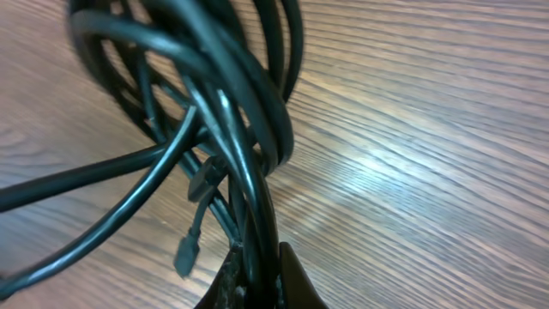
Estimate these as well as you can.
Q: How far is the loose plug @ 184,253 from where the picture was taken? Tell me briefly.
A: Around 21.9 centimeters.
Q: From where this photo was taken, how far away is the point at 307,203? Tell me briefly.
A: Roughly 20.6 centimeters.
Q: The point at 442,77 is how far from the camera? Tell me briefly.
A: About 19.8 centimeters.
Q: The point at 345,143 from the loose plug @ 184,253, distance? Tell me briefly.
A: Roughly 15.1 centimeters.
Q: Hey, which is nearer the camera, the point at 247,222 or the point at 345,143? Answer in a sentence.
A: Pretty sure it's the point at 247,222.
